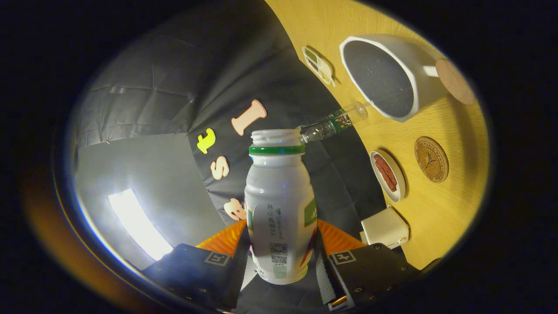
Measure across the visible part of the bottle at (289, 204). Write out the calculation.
True span ≈ 4.7 cm
Edge pixels: (245, 210), (315, 201)
Span in the image = √((315 − 245)² + (210 − 201)²) = 71 px
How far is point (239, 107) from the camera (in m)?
0.879
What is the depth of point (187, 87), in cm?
71.9
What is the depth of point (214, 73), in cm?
71.0
